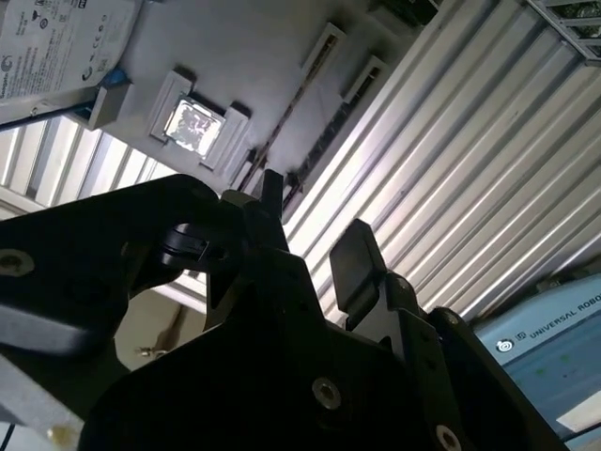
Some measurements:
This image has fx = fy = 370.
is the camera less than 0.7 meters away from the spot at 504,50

Yes

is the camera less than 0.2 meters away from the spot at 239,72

No

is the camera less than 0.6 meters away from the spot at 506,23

Yes

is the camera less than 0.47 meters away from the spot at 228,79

Yes

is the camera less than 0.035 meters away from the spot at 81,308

No

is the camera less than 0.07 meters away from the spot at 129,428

Yes

